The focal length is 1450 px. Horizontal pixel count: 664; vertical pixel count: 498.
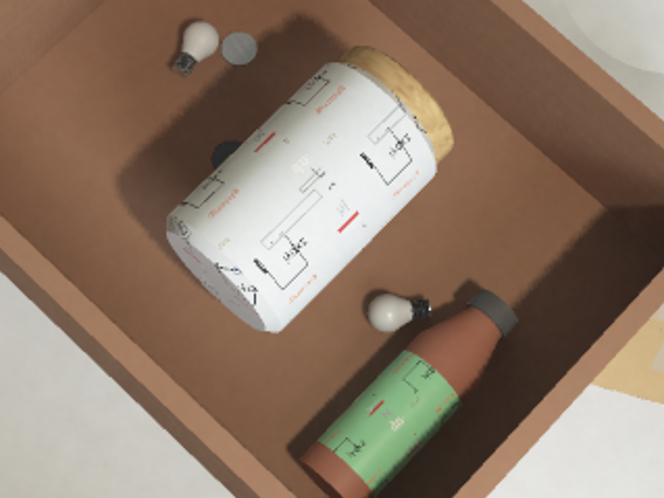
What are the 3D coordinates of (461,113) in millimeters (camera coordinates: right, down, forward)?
(82, -85, 919)

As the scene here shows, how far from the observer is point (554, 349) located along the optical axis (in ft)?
2.872

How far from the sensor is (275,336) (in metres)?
0.872

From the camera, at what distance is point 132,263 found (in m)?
0.882

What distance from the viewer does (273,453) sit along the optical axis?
85.1cm

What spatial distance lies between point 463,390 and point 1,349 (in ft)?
0.910

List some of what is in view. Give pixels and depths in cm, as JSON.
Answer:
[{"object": "bottle", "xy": [406, 405], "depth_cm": 81.5}, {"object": "jar", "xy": [311, 186], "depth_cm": 74.7}, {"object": "bulb", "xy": [196, 46], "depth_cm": 90.5}]

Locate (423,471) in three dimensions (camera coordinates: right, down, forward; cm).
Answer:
(5.4, 13.2, 85.1)

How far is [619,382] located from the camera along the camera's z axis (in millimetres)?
874

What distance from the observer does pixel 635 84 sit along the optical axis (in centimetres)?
92.3

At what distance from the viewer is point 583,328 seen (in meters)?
0.880

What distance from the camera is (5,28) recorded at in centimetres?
85.5
